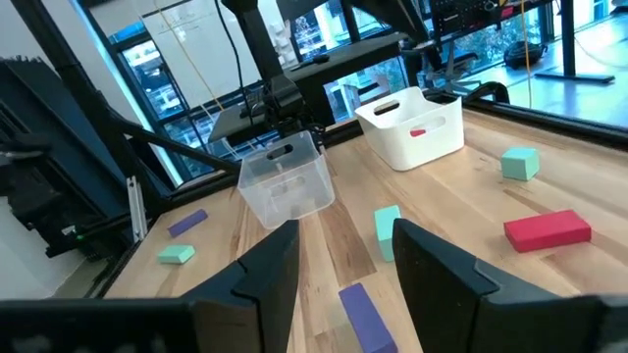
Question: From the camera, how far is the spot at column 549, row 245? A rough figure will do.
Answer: It's about 29 cm away.

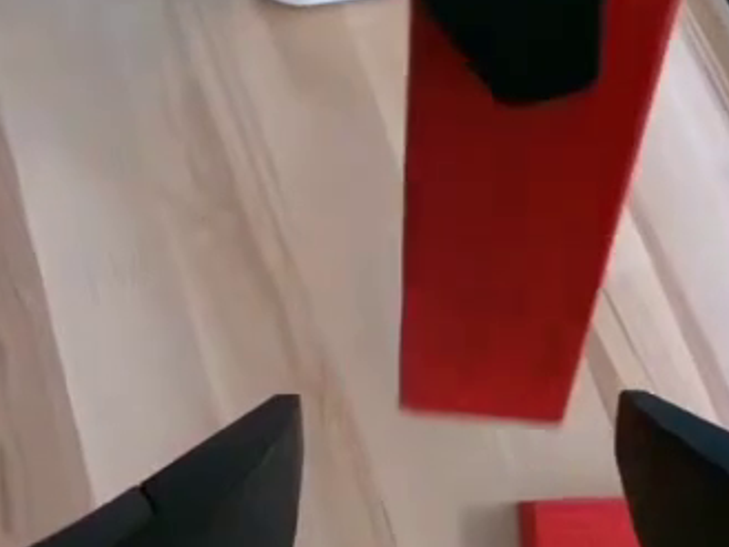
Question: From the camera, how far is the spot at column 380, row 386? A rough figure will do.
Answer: It's about 26 cm away.

